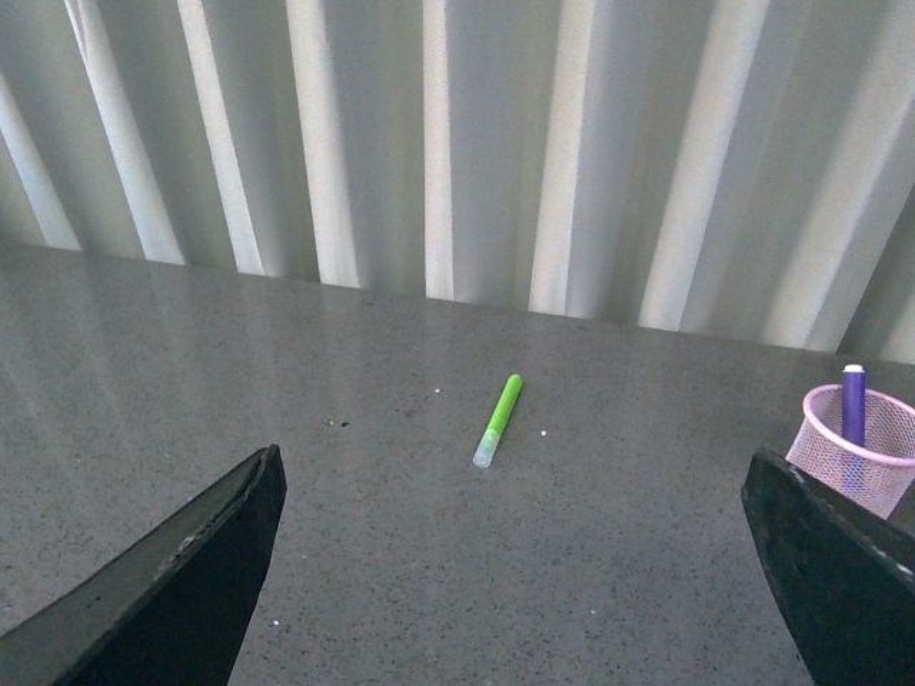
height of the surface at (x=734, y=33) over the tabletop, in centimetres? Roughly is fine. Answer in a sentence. Measured up from the tabletop, the surface at (x=734, y=33) is at 33 centimeters.
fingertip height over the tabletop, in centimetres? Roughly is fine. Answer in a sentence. The tool tip's height over the tabletop is 28 centimeters.
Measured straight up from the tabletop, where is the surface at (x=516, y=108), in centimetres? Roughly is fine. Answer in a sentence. The surface at (x=516, y=108) is 25 centimeters above the tabletop.
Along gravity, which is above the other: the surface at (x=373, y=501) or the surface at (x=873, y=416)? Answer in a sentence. The one that's higher is the surface at (x=873, y=416).
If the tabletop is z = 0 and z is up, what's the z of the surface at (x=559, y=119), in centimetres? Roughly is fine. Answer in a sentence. Relative to the tabletop, the height of the surface at (x=559, y=119) is 25 centimeters.
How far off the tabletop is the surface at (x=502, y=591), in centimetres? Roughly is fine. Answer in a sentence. Relative to the tabletop, the height of the surface at (x=502, y=591) is 0 centimeters.
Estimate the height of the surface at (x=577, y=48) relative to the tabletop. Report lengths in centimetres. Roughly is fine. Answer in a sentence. Relative to the tabletop, the height of the surface at (x=577, y=48) is 32 centimeters.
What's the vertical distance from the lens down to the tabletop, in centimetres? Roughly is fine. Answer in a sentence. The lens's height over the tabletop is 35 centimeters.
